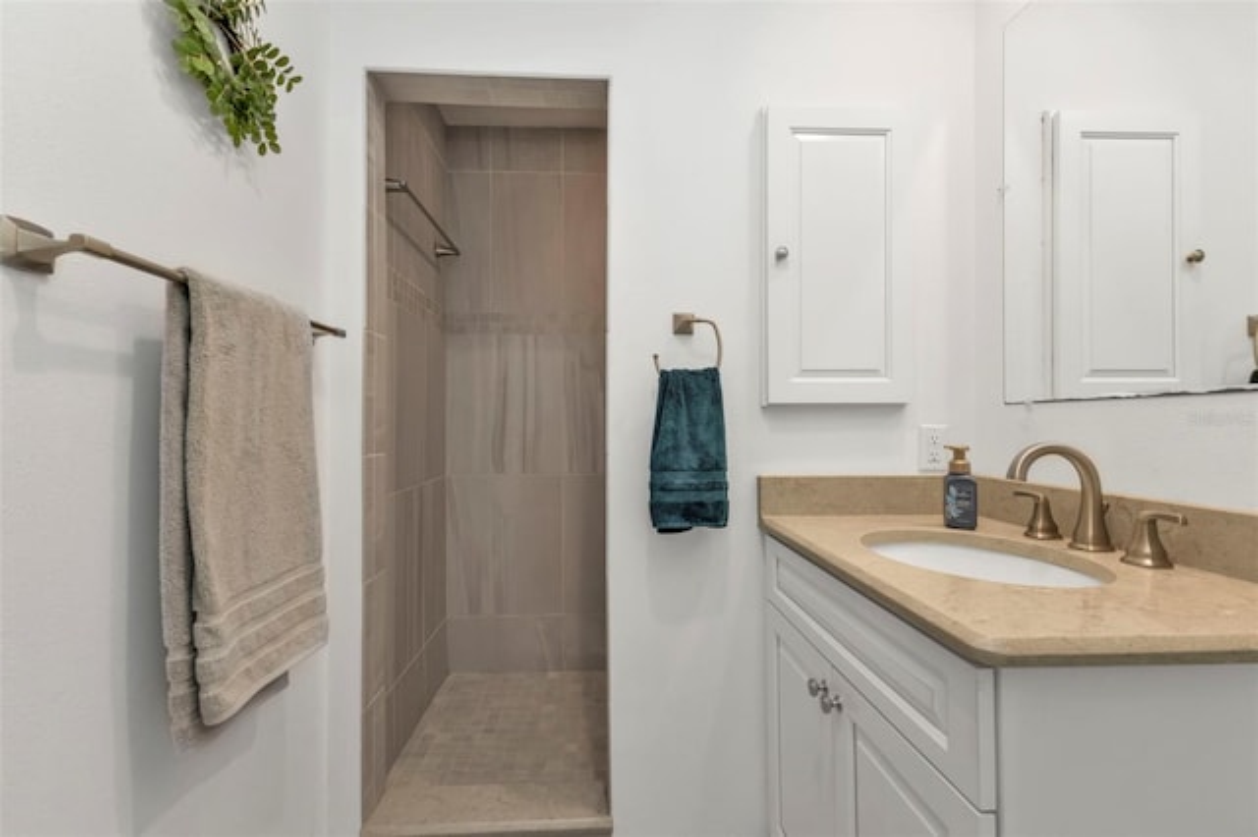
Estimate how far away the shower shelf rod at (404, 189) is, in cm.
198.5
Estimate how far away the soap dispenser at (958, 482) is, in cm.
125.5
